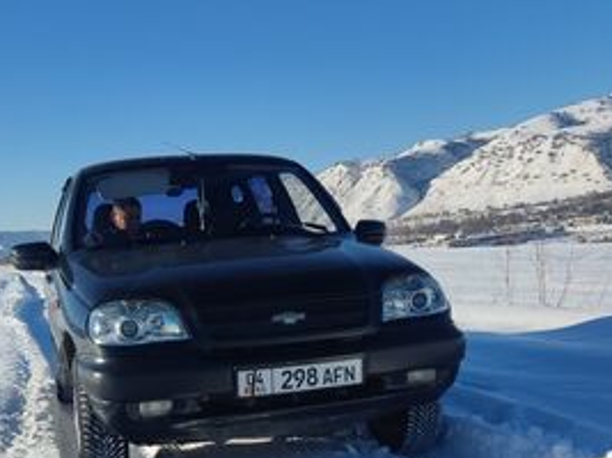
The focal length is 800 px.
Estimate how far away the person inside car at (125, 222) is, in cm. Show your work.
Endpoints: (125, 197), (125, 242)
True size ≈ 27.6 cm
Size in the image = 242 - 197 = 45 px
Depth = focal length · true size / size in the image = 800 · 27.6 / 45 = 490.7 cm
